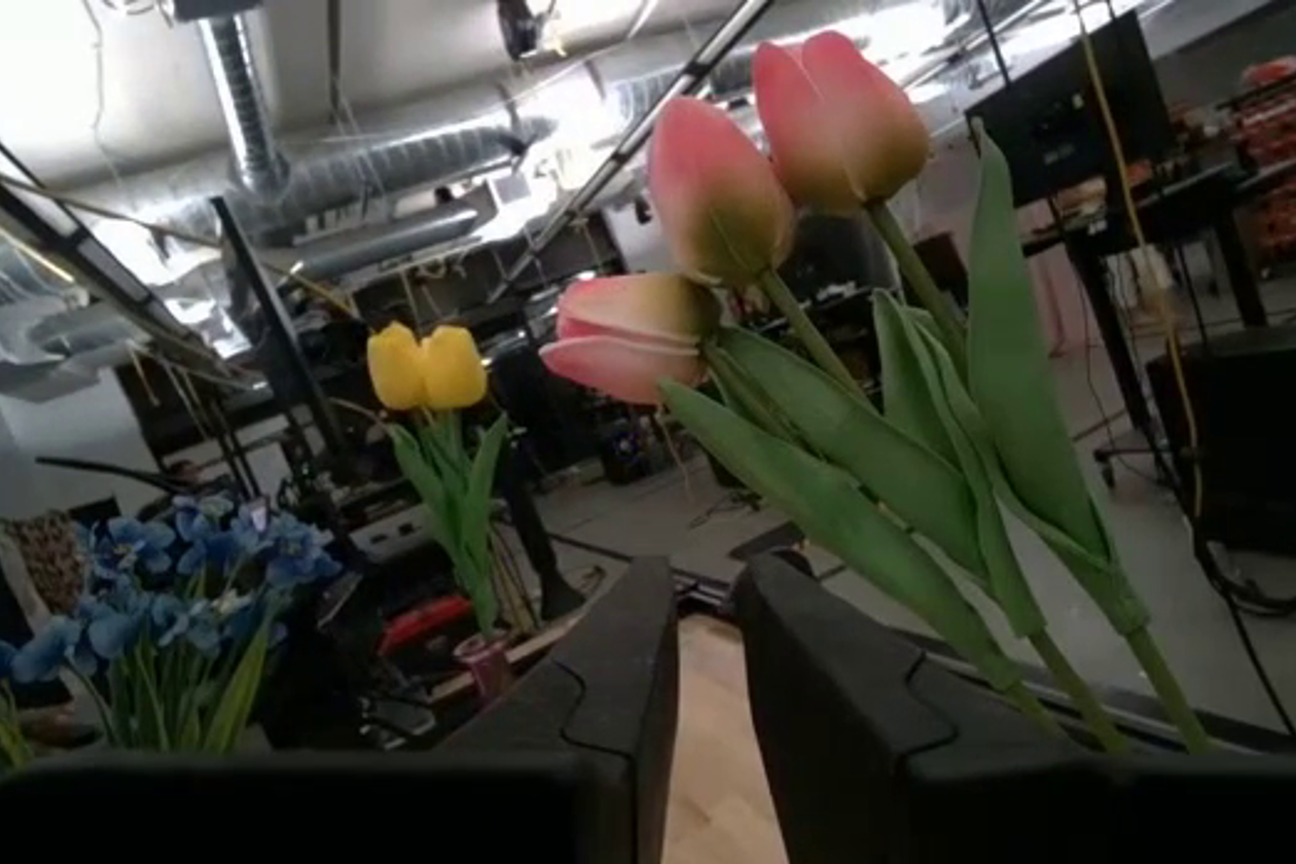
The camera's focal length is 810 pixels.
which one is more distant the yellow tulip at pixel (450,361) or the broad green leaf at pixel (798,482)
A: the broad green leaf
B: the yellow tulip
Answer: B
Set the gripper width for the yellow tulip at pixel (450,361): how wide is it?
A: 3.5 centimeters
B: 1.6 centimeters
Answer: A
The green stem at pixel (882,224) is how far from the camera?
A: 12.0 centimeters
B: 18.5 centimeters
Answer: B
